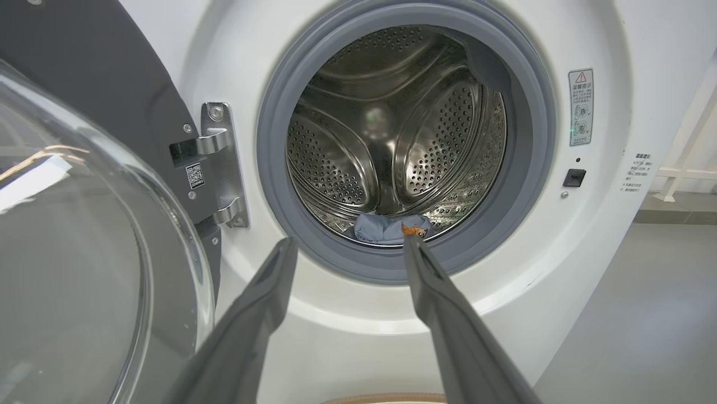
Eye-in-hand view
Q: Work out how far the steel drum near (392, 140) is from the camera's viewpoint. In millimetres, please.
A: From the lens, the steel drum near (392, 140) is about 630 millimetres away.
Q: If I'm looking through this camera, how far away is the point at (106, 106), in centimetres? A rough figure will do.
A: The point at (106, 106) sits 16 centimetres from the camera.
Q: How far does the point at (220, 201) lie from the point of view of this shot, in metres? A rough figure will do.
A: From the lens, the point at (220, 201) is about 0.29 metres away.
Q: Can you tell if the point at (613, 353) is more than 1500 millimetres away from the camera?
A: no
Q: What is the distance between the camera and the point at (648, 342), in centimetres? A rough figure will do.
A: The point at (648, 342) appears at a camera distance of 63 centimetres.
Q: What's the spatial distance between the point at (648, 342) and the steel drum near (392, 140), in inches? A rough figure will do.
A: Between the point at (648, 342) and the steel drum near (392, 140), the distance is 31 inches.
